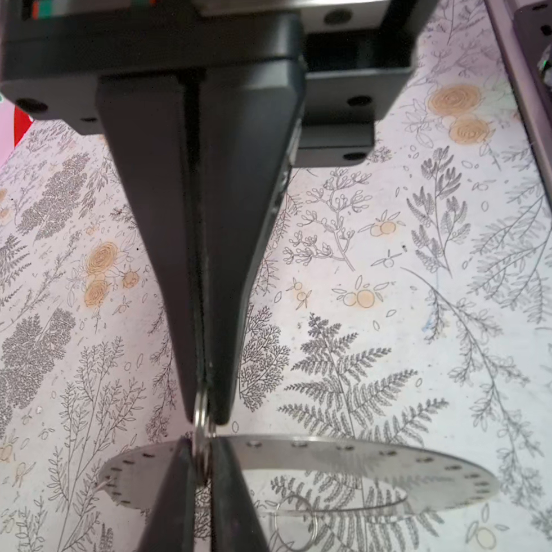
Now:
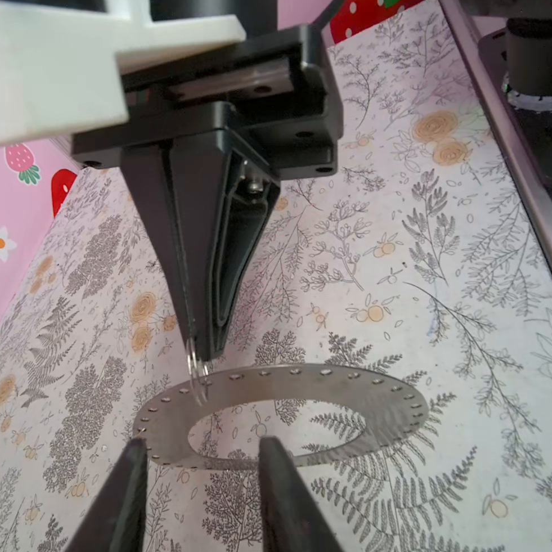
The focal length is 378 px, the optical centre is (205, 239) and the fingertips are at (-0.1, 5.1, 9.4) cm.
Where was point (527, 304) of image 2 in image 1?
[541, 310]
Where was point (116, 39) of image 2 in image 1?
out of view
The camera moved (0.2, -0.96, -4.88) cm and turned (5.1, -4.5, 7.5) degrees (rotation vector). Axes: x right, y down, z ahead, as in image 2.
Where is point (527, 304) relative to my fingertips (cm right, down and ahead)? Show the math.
Match in image 1: (541, 310)
Lens distortion: small
Without the rotation = (541, 310) rotated by (-5.1, 4.5, -7.5) degrees = (614, 301)
Disparity in x = 614 - 527 = 87 px
Pixels from centre = 614 - 205 = 409 px
Depth = (focal length * move right - pixels from centre * move ahead) / disparity = (378 * 0.2 - 409 * (-4.88)) / 87 = (75.6 - (-1995.92)) / 87 = 2071.52 / 87 = 23.8 cm
Right of the camera: about 20.4 cm
Down from the camera: about 3.8 cm
From the fingertips = (right, down, depth) - fingertips = (20.4, 3.8, 23.8) - (-0.1, 5.1, 9.4) = (20.5, -1.3, 14.4) cm
If I closed now, would that point be between the fingertips? no
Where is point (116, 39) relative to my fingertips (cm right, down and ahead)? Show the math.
Match in image 1: out of view, so can't triangulate
Depth by eye: about 8.0 cm
Right of the camera: about -1.9 cm
Down from the camera: about -4.0 cm
From the fingertips = (right, down, depth) - fingertips = (-1.9, -4.0, 8.0) - (-0.1, 5.1, 9.4) = (-1.8, -9.1, -1.4) cm
If I closed now, would that point be between the fingertips? no
